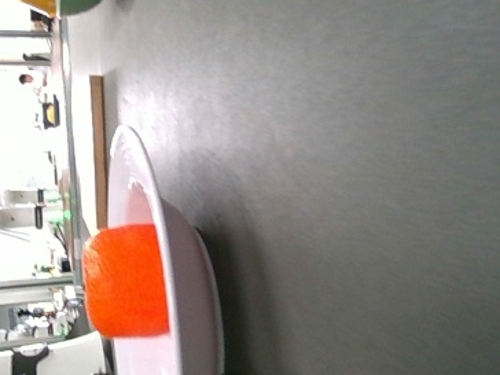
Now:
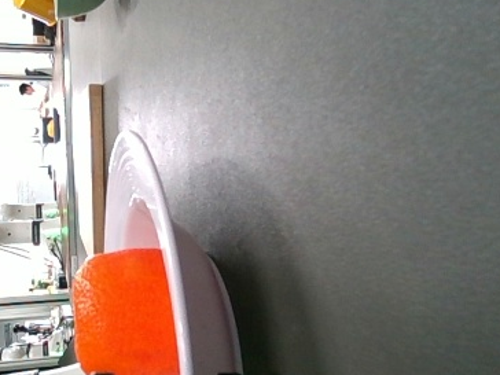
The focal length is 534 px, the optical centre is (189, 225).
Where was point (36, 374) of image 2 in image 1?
[45, 347]
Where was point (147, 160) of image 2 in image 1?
[142, 151]
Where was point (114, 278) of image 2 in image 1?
[117, 247]
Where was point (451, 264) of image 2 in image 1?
[344, 222]
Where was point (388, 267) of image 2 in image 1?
[311, 227]
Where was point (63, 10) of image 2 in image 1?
[65, 9]
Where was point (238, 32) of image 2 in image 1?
[214, 44]
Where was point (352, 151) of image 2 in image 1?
[289, 144]
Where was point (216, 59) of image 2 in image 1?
[198, 64]
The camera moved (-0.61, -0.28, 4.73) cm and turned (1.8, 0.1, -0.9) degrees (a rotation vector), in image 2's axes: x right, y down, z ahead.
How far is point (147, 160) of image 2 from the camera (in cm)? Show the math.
In image 1: (142, 151)
Lens distortion: small
With the camera's turn undone = (142, 151) rotated by (-1.8, -0.1, 0.9) degrees = (142, 167)
Disparity in y = 167 - 160 = 7 px, too small to triangulate
Depth by eye: about 18.7 cm
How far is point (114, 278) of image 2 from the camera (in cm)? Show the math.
In image 1: (117, 247)
Lens distortion: small
With the camera's turn undone = (117, 247) rotated by (-1.8, -0.1, 0.9) degrees = (115, 263)
Disparity in y = 263 - 278 = -15 px
Pixels from centre = 263 - 225 = 38 px
Depth = (focal length * move down - pixels from centre * move ahead) / disparity = (534 * (-0.28) - 38 * 4.73) / (-15) = (-149.52 - 179.74) / (-15) = -329.26 / (-15) = 22.0 cm
